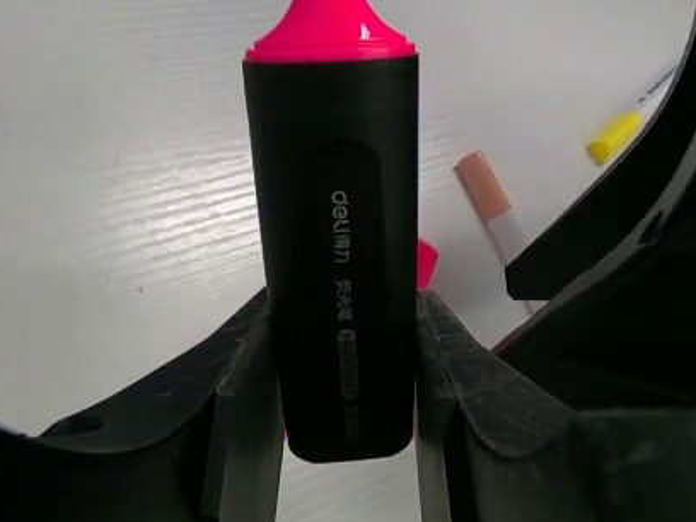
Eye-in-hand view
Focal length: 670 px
Is pixel x=253, y=272 or is pixel x=340, y=381 the farther one from the camera?
Answer: Pixel x=253, y=272.
Which is more close to camera, pixel x=350, y=128 or pixel x=488, y=34?
Answer: Pixel x=350, y=128, by the look of it.
Estimate, in the real 3D scene, the distance from the highlighter at x=333, y=200 to pixel x=343, y=77. Use inches.
Answer: Best guess: 0.8in.
